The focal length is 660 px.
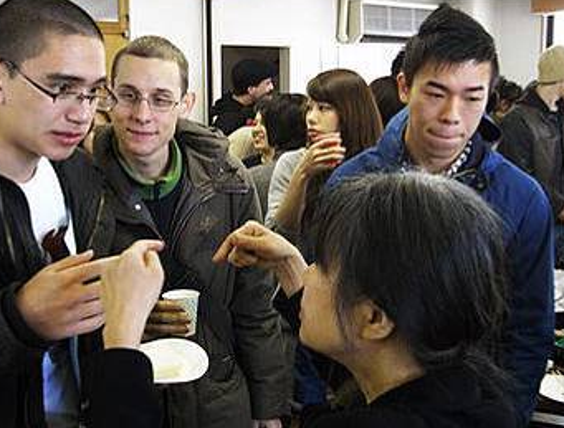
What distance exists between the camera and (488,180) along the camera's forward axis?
1.49 meters

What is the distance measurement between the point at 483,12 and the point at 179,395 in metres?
8.32

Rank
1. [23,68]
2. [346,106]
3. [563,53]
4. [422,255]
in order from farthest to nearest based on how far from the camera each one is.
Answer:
[563,53] → [346,106] → [23,68] → [422,255]

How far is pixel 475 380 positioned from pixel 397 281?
6.7 inches

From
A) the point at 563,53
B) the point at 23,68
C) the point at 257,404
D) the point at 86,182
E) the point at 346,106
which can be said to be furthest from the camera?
the point at 563,53

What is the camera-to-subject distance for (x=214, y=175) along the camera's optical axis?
163 cm

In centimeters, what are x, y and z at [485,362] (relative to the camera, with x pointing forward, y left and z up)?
(100, -30, -22)

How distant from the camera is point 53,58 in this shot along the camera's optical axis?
3.77 ft

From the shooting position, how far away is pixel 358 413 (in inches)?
33.3

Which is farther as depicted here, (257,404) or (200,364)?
(257,404)

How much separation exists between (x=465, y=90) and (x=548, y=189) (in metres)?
2.41

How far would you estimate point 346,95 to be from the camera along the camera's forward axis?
7.35 feet

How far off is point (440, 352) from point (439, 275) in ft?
0.38

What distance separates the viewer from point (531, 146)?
3595 mm

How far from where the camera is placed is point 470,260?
36.4 inches

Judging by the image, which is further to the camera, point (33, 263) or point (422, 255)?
point (33, 263)

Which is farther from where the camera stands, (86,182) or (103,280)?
(86,182)

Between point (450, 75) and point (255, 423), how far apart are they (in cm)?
100

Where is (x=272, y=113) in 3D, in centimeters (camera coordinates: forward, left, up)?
(282, 4, 44)

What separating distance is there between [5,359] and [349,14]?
6.84 meters

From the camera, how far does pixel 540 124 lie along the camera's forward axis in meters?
3.62

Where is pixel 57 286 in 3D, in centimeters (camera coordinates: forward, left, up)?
(100, 34, -11)

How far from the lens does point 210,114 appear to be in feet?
18.1
